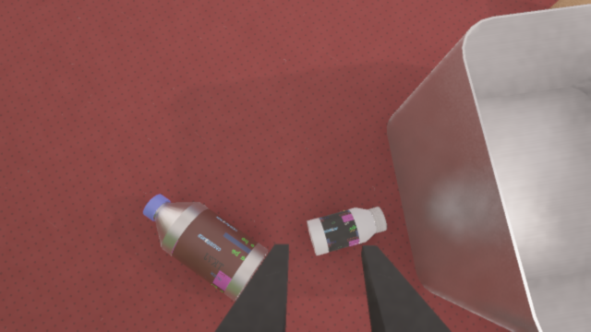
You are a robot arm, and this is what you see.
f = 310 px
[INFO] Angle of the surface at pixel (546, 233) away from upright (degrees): 90
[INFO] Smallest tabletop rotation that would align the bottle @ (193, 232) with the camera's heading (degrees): 59
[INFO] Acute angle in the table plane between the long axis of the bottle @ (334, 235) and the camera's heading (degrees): 73
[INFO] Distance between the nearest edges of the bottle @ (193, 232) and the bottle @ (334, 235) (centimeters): 5.3
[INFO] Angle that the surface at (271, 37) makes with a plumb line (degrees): 90
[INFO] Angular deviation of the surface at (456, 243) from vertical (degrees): 0
